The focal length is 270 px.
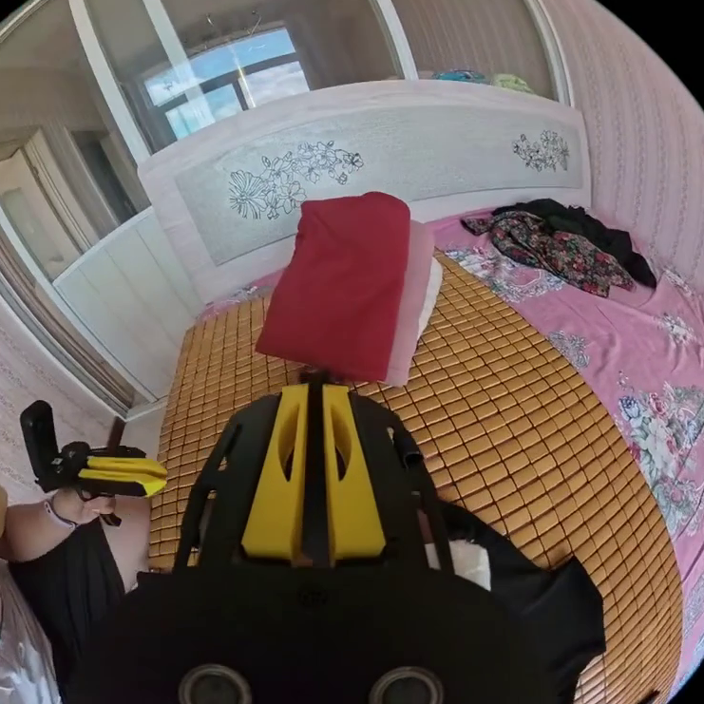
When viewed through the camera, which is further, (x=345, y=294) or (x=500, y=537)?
(x=345, y=294)

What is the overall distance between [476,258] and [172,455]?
2.764 feet

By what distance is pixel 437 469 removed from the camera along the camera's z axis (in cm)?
31.9

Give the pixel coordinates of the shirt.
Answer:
(550, 591)

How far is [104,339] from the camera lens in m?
0.889

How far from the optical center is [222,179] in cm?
59.8

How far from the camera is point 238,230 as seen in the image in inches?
27.27

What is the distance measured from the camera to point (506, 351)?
1.438 feet

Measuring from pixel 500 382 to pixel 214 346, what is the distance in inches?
24.17

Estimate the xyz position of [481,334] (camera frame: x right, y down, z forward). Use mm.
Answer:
(242, -36, 476)

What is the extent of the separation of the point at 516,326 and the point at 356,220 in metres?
0.352

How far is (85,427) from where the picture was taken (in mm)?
874

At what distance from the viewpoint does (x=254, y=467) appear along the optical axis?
0.070 m

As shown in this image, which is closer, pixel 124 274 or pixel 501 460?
pixel 501 460

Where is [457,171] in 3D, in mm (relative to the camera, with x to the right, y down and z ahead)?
(356, -590, 745)

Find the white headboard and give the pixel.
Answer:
(389, 173)

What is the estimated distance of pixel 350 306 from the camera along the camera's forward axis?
41.1cm

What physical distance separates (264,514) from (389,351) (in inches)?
13.35

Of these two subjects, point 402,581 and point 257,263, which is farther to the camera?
point 257,263
